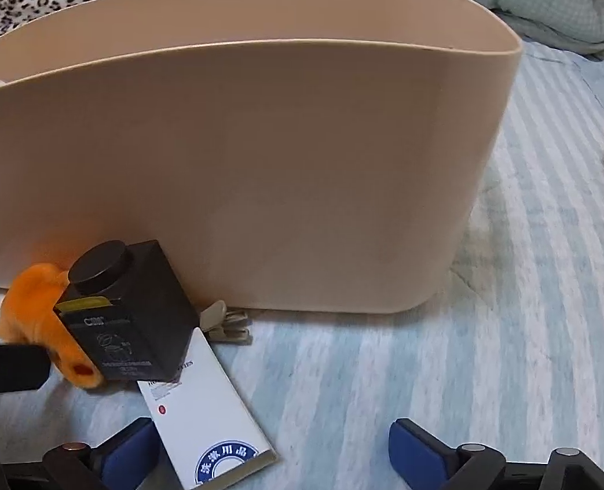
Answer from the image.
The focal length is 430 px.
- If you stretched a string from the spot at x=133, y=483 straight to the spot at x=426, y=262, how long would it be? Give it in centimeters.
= 12.5
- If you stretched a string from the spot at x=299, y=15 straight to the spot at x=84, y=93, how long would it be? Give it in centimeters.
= 20.5
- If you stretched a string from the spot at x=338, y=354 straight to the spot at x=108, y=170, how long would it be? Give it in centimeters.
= 11.2
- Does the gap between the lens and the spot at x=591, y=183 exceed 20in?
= Nope.
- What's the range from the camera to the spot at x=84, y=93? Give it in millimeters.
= 107
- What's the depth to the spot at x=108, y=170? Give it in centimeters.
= 12.8
